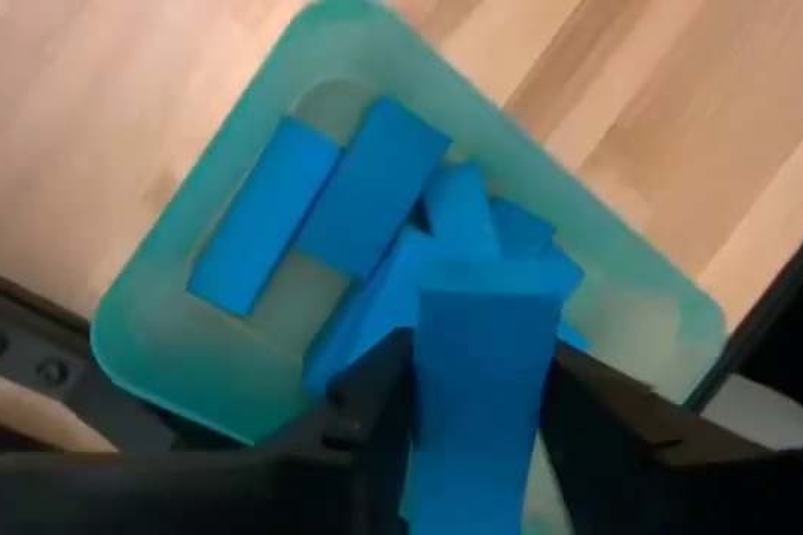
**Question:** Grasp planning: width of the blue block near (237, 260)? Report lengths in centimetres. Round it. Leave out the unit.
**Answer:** 2

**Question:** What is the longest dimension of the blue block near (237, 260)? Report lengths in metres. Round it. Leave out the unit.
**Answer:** 0.07

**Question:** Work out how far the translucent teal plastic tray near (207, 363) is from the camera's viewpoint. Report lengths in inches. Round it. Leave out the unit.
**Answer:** 7

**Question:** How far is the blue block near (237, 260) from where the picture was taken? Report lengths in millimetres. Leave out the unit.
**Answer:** 177

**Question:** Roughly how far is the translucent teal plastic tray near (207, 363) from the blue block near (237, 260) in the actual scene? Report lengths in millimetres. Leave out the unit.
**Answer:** 38

